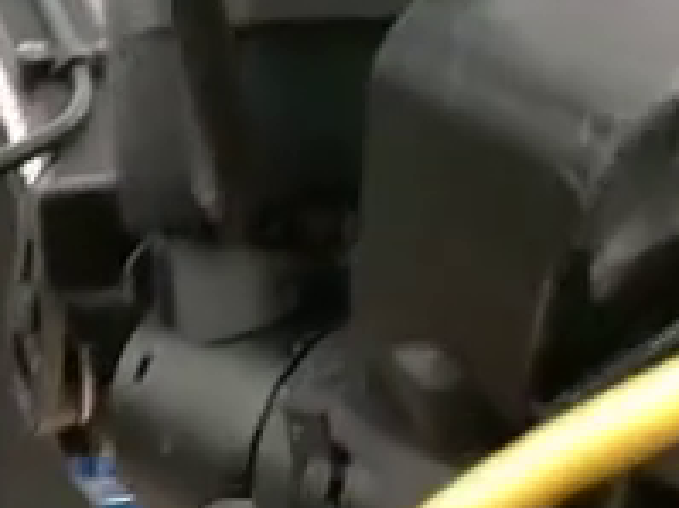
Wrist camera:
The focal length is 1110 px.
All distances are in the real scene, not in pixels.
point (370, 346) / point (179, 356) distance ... 3in
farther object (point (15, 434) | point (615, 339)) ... point (15, 434)
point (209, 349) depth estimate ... 8in
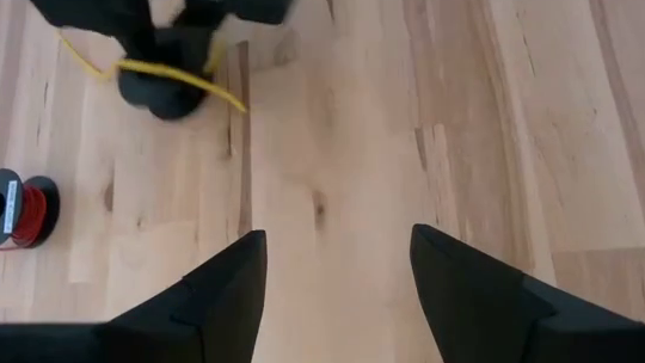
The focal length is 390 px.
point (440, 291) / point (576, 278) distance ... 6in
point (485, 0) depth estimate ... 10in
